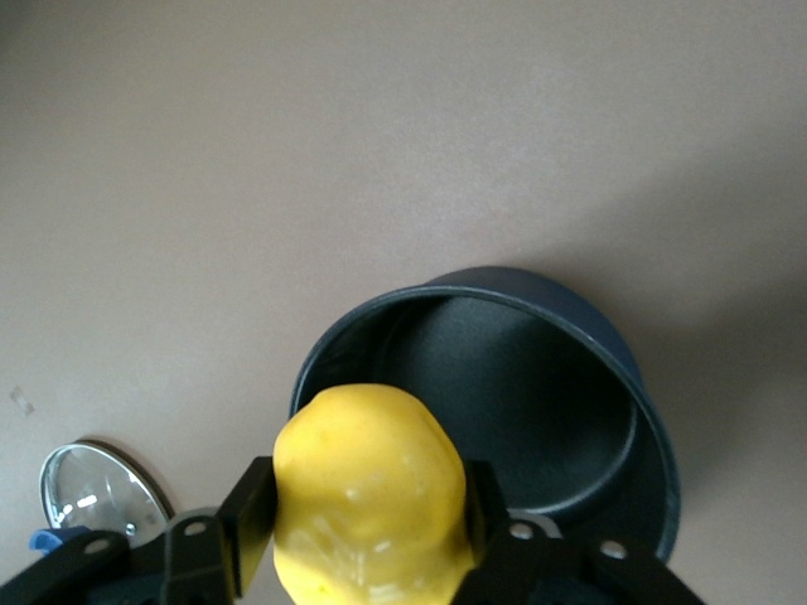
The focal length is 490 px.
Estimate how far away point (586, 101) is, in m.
0.237
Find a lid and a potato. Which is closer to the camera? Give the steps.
Lid: at (95, 485), depth: about 42.7 cm
Potato: at (368, 492), depth: about 13.1 cm
Comparison: 13.1 < 42.7
Closer to the camera: potato
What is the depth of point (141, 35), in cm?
33.2
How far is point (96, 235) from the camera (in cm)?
39.1
